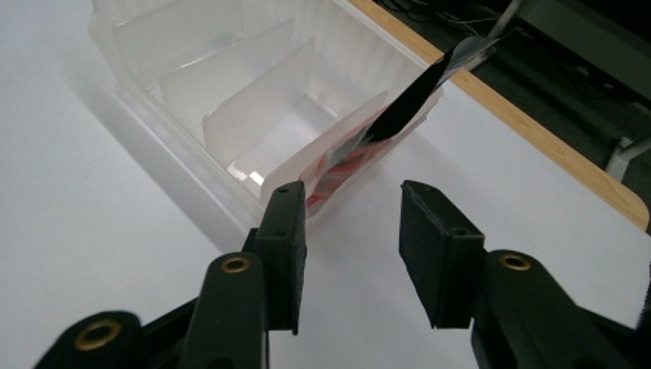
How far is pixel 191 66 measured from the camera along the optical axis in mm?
232

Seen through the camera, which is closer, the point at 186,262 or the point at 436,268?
the point at 436,268

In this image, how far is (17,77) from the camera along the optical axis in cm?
26.4

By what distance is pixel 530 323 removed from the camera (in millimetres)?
52

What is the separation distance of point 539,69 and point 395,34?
1698mm

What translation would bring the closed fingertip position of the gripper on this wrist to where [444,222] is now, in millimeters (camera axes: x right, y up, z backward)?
(18, -2, 37)

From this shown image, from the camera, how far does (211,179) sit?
0.844 feet

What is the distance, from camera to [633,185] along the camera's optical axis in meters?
1.440

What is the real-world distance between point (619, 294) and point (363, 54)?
0.302 meters

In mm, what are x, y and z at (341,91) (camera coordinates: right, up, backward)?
(15, 82, -297)

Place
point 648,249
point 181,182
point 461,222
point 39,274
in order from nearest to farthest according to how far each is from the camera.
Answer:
1. point 461,222
2. point 39,274
3. point 181,182
4. point 648,249

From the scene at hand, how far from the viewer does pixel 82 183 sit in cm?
23.4

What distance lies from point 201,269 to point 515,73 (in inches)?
73.93

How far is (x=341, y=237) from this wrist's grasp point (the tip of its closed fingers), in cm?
15.0

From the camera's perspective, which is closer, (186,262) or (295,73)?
(186,262)

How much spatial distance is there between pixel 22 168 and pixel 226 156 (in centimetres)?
13.8

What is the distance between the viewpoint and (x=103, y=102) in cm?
27.0

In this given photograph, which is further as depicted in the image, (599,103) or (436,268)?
(599,103)

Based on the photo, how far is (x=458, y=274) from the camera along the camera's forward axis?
0.073m

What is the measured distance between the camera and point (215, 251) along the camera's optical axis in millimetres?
232

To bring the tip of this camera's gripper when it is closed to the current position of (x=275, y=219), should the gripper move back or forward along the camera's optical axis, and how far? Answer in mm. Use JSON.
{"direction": "back", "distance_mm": 32}

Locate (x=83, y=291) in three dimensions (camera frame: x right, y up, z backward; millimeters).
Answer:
(-147, -65, -202)

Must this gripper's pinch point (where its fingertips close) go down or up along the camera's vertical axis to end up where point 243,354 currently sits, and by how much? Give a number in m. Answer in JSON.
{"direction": "down", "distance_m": 0.017}

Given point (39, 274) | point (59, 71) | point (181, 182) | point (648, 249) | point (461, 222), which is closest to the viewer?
point (461, 222)

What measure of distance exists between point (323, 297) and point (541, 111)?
5.646 feet

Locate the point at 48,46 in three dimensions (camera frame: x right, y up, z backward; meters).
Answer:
(-0.239, 0.118, -0.286)

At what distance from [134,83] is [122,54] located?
0.084 ft
